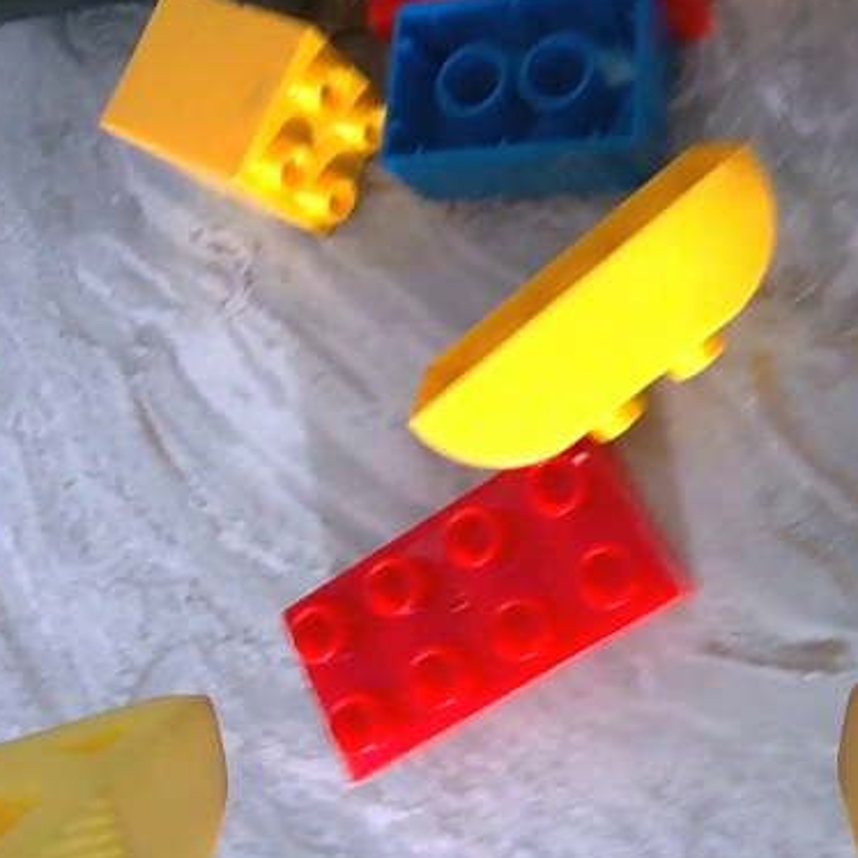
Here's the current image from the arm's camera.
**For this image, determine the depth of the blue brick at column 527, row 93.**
about 15.5 cm

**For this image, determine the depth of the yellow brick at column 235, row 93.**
about 16.5 cm

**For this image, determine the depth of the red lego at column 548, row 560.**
about 14.1 cm

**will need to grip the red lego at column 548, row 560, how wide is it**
about 3.1 cm

